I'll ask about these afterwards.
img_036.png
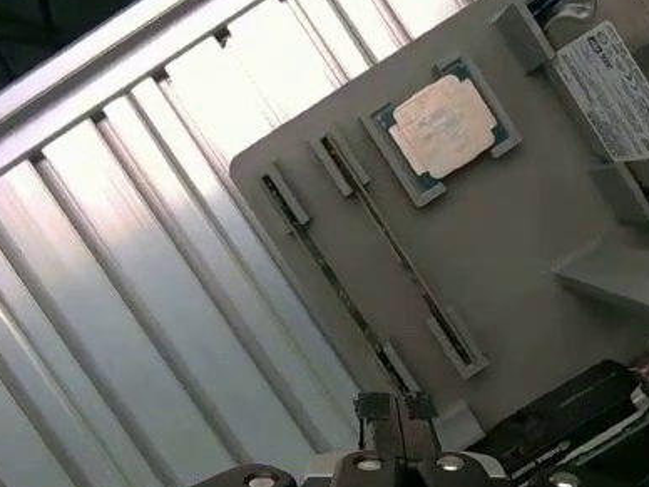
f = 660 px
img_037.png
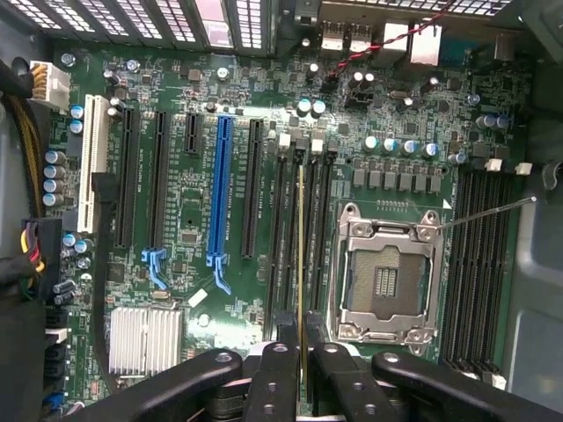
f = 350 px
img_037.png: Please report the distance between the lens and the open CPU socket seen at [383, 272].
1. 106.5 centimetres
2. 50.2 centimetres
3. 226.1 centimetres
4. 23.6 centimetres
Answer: 4. 23.6 centimetres
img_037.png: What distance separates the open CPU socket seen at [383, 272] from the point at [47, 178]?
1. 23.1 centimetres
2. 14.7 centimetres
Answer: 1. 23.1 centimetres
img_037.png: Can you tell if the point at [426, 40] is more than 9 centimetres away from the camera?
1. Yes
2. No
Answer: 1. Yes
